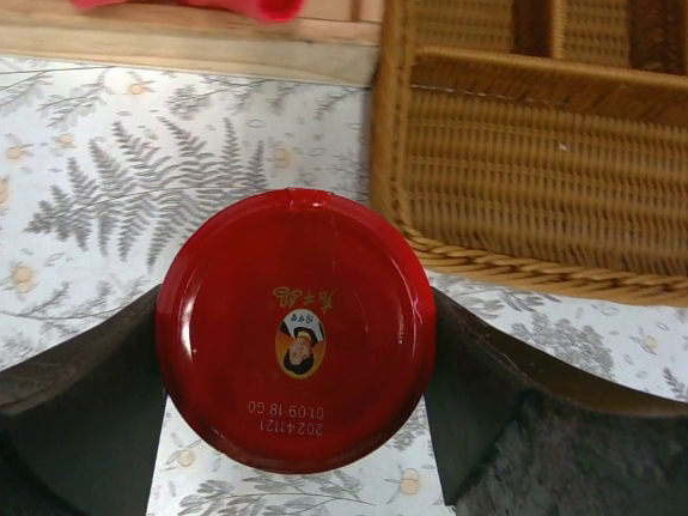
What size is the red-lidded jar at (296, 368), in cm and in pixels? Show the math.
Actual span: about 6.4 cm
Edge pixels: (296, 189), (296, 472)
Apparent span = 472 - 189 = 283 px
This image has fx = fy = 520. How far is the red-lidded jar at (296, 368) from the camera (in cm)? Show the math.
Depth = focal length * actual span / apparent span = 520 * 6.4 / 283 = 11.8 cm
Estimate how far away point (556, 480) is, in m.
0.065
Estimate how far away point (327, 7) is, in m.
0.357
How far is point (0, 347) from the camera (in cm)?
30.9
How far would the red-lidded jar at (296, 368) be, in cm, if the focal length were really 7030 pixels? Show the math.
Depth = focal length * actual span / apparent span = 7030 * 6.4 / 283 = 159.0 cm
